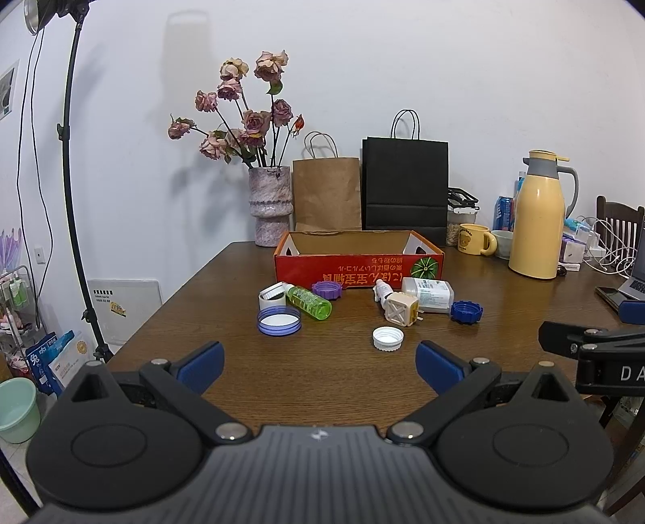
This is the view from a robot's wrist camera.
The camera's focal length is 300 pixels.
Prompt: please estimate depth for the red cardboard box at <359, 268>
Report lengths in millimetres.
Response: Around 558 millimetres.

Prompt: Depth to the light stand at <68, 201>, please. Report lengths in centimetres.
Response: Maybe 62.4 centimetres.

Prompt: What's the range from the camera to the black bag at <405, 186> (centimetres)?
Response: About 83.2 centimetres.

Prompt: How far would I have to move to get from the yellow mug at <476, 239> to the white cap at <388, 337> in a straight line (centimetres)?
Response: roughly 56.9 centimetres

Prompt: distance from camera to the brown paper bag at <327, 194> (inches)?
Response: The brown paper bag at <327, 194> sits about 35.1 inches away.

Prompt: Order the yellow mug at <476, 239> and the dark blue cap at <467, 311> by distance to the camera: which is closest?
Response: The dark blue cap is the nearer one.

